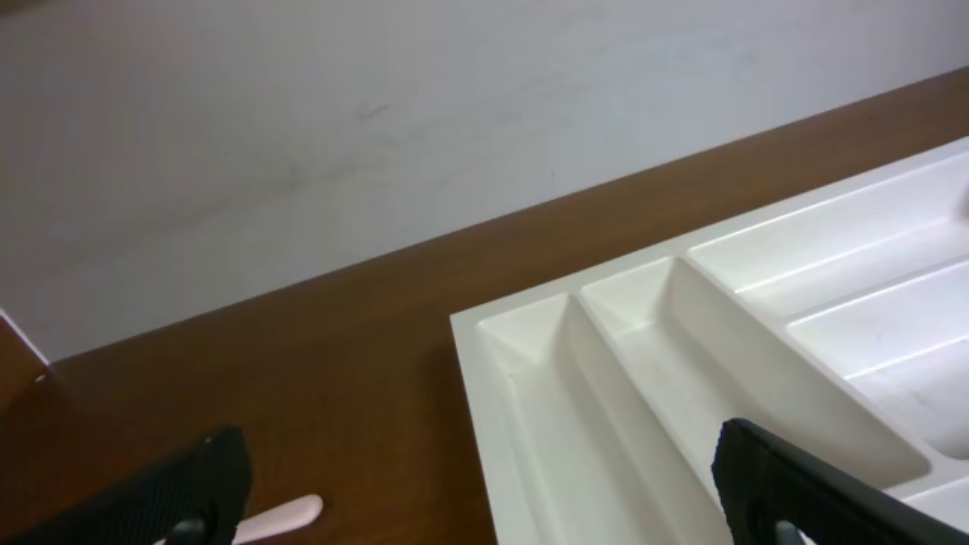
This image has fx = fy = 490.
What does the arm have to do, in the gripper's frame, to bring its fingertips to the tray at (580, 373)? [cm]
6.7 to the right, 14.4 down and 21.1 forward
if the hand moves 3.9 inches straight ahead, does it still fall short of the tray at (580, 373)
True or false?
true
